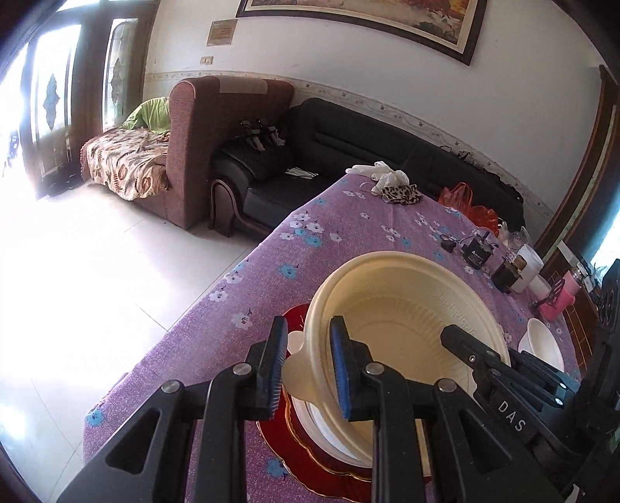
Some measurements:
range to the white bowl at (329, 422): 8.3 cm.
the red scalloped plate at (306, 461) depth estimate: 12.2 cm.
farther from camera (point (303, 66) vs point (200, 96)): Point (303, 66).
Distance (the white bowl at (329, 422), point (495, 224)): 142.6 cm.
